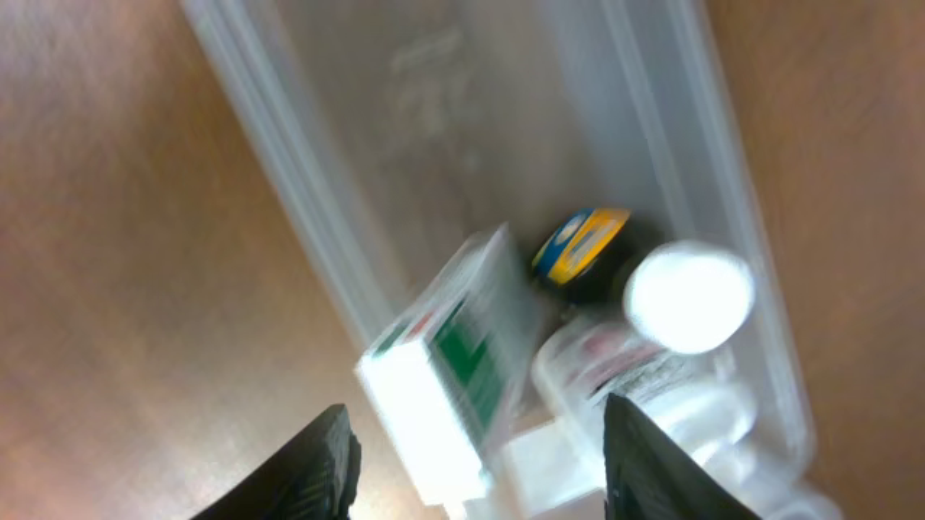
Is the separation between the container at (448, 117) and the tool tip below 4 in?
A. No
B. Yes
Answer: A.
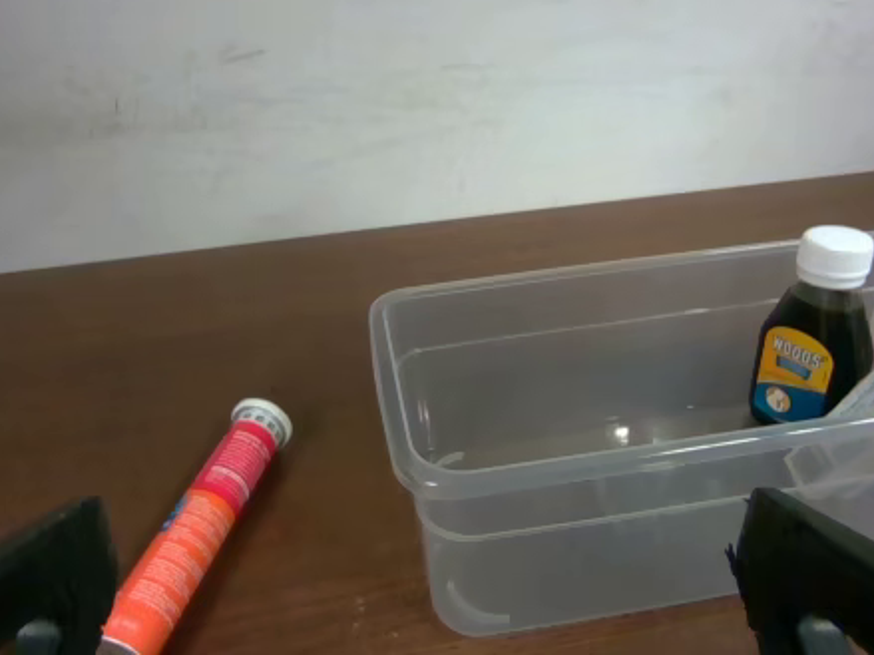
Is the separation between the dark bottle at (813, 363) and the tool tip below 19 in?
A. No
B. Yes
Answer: B.
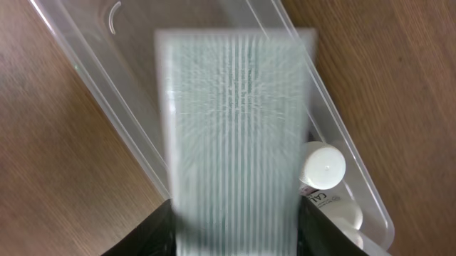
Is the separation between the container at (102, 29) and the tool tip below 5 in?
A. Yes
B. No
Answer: B.
